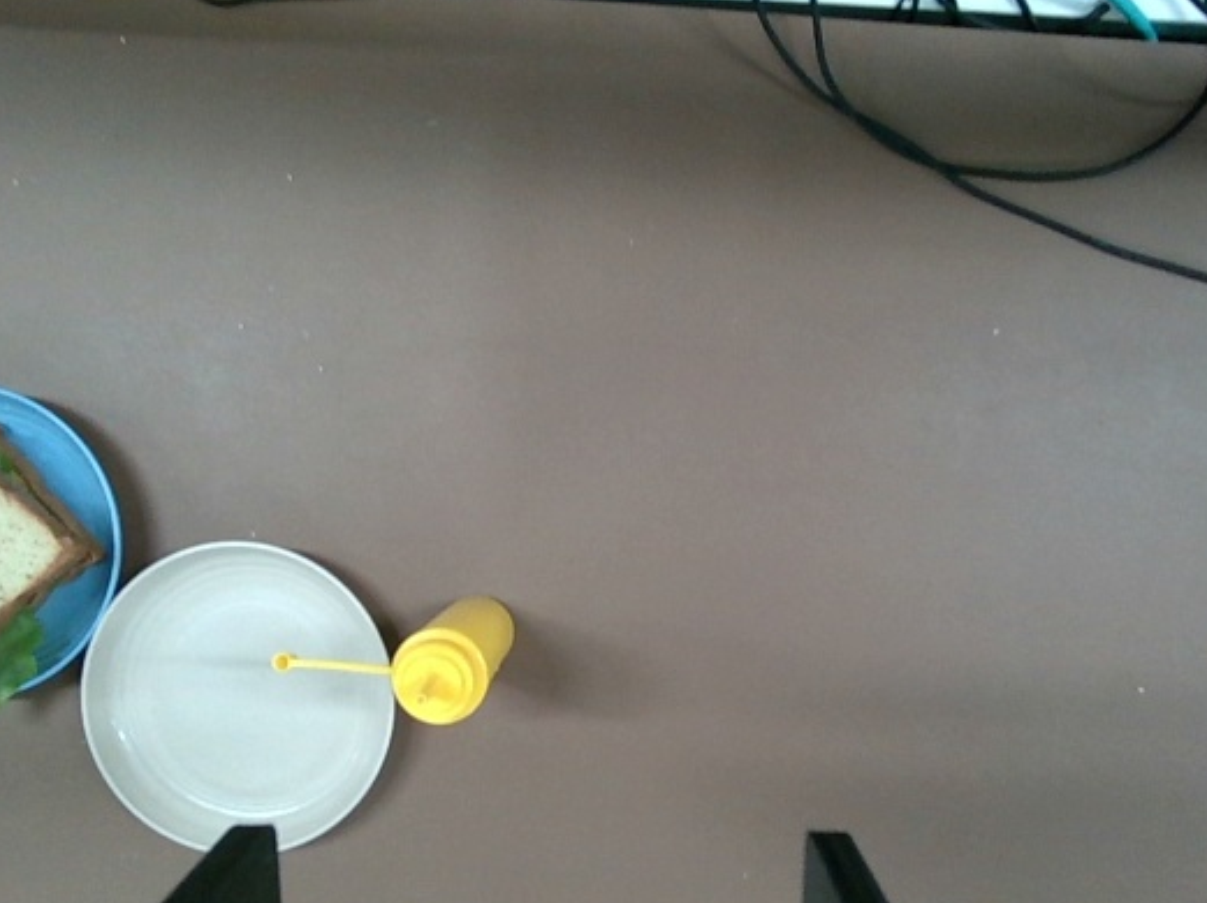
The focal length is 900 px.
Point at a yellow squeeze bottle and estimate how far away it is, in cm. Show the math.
Location: (445, 665)
Opposite edges: (424, 628), (485, 689)
Size in pixels = sqrt((485 - 424)**2 + (689 - 628)**2) = 86 px
Actual size ~ 4.2 cm
Distance from the camera = focal length * actual size / size in pixels = 900 * 4.2 / 86 = 44.0 cm
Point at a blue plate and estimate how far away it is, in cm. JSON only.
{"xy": [42, 438], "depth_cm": 56.7}
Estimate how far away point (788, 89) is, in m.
0.563
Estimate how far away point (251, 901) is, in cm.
13.9
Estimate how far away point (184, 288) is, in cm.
57.3
